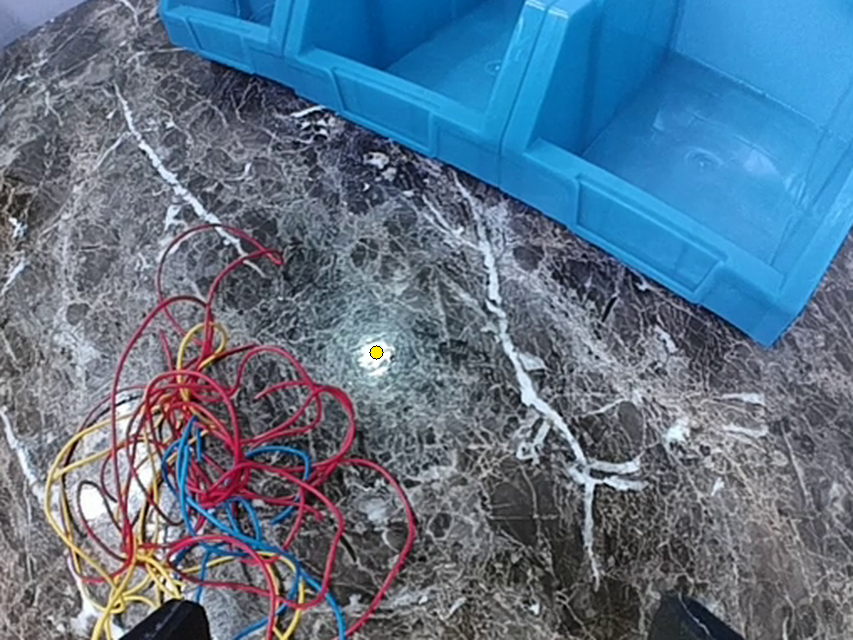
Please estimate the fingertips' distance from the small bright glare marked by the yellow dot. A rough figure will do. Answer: 18 centimeters
